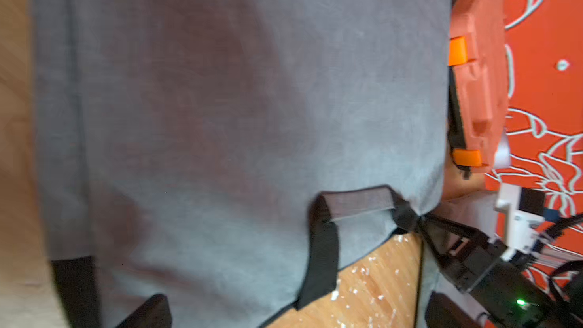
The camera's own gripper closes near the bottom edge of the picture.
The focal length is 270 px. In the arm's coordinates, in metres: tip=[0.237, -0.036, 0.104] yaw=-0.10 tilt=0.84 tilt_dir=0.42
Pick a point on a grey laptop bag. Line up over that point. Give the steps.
Grey laptop bag: pixel (240, 91)
Spot straight below the gripper: (220, 259)
Gap right in the picture ≈ 0.015 m
Gap up in the picture ≈ 0.079 m
Picture right, in the arm's axes = (cos(yaw), sin(yaw)) = (cos(-0.10), sin(-0.10)) = (0.995, -0.100)
Picture up, in the arm's axes = (-sin(yaw), cos(yaw)) = (0.100, 0.995)
Move = gap right × picture right + gap up × picture up = 0.015 × (0.995, -0.100) + 0.079 × (0.100, 0.995) = (0.023, 0.077) m
Target = tip + move = (0.237, -0.036) + (0.023, 0.077) = (0.260, 0.041) m
Length of the move = √(0.023² + 0.077²) = 0.080 m
Lined up to begin with (within 0.02 m)? 0.080 ≥ 0.02, so no
